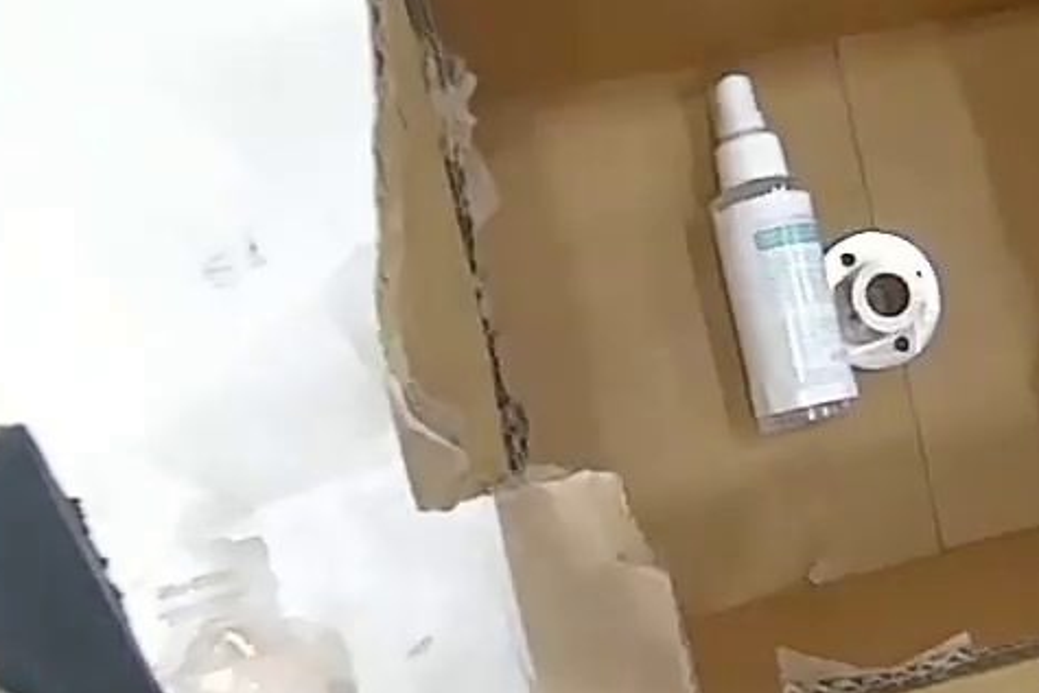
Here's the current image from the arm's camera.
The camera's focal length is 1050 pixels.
- the white spray bottle real width: 0.040 m
- physical length of the white spray bottle: 0.141 m
- measured distance the small metal flange at x=882, y=296 to the white spray bottle at x=779, y=261: 0.056 m
